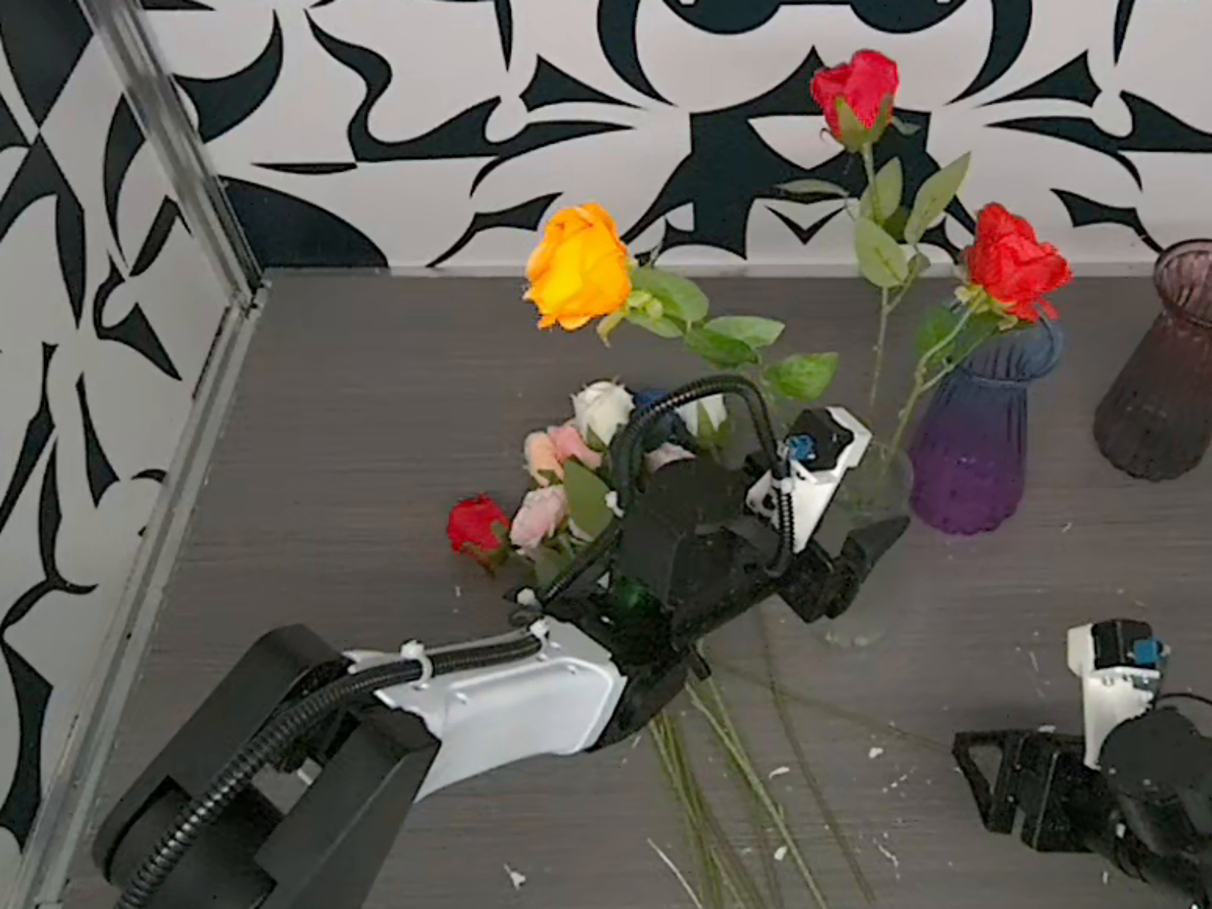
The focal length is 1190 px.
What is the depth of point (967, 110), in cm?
114.7
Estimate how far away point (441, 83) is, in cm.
112.0
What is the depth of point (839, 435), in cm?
74.5
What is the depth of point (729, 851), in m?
0.866
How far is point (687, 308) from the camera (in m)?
0.688
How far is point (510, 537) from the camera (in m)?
0.992
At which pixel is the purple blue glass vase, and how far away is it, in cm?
(965, 451), 107.2 cm
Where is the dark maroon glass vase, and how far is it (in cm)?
(1159, 410), 101.7 cm
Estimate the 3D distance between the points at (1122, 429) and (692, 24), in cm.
53.2
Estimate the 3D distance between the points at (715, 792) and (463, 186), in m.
0.658
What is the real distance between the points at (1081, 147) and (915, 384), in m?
0.475
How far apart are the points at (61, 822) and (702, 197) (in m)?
0.784
